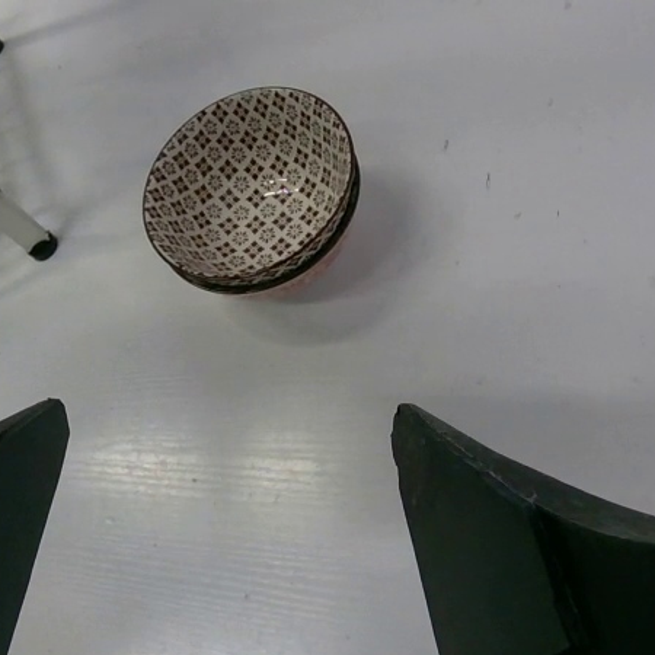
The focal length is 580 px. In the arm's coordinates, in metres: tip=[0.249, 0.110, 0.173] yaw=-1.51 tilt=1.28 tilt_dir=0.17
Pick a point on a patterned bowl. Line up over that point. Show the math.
Patterned bowl: pixel (249, 185)
Going straight down, the gripper lands at: (355, 498)
Error right in the image ≈ -0.047 m
Error up in the image ≈ 0.185 m
Image right, in the arm's axes = (cos(yaw), sin(yaw)) = (cos(-1.51), sin(-1.51)) = (0.061, -0.998)
Image up, in the arm's axes = (-sin(yaw), cos(yaw)) = (0.998, 0.061)
Move = error right * image right + error up * image up = -0.047 * (0.061, -0.998) + 0.185 * (0.998, 0.061) = (0.182, 0.058) m
Goal = tip + move = (0.249, 0.110) + (0.182, 0.058) = (0.431, 0.168) m
Length of the move = sqrt(0.182^2 + 0.058^2) = 0.191 m
Already lined up (within 0.02 m)? 0.191 >= 0.02, so no
